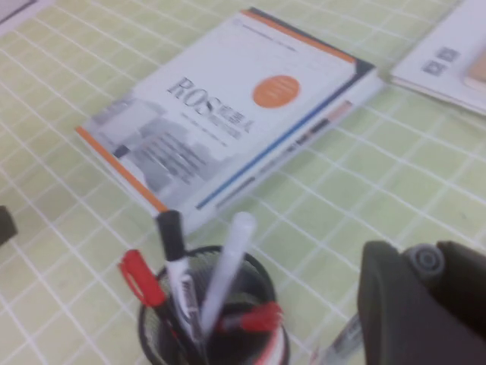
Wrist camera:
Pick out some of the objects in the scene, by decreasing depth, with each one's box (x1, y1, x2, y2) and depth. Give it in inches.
white book: [391, 0, 486, 114], 19.2 in
white book: [77, 8, 382, 233], 19.0 in
black mesh pen holder: [138, 246, 289, 365], 12.2 in
red marker: [118, 249, 204, 365], 11.5 in
white pen: [201, 212, 257, 340], 11.5 in
red marker: [216, 302, 282, 332], 10.9 in

